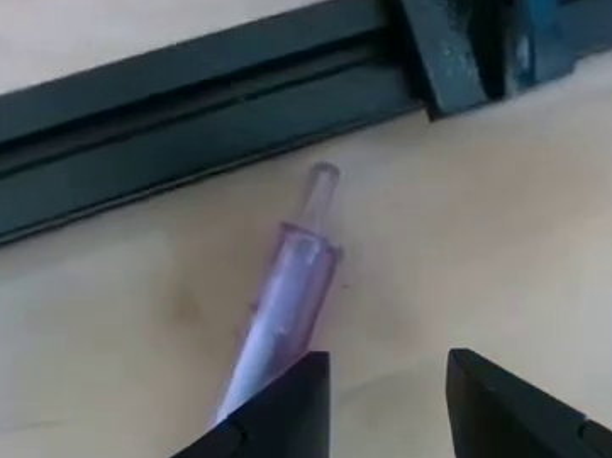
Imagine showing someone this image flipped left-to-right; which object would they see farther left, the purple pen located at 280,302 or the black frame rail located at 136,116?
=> the purple pen
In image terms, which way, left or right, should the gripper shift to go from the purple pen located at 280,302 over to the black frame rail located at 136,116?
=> left
